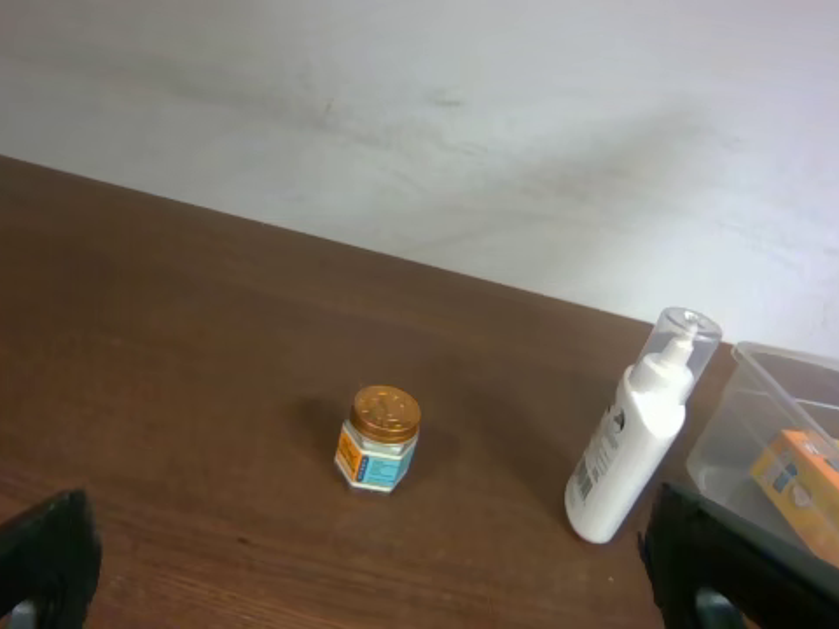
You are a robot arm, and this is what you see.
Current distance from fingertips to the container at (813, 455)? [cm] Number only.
32.2

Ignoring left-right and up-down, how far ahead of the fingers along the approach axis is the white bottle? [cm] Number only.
15.9

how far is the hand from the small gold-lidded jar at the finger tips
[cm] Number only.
21.0

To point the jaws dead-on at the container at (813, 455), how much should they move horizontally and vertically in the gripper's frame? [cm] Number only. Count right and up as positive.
[23.8, -13.1]

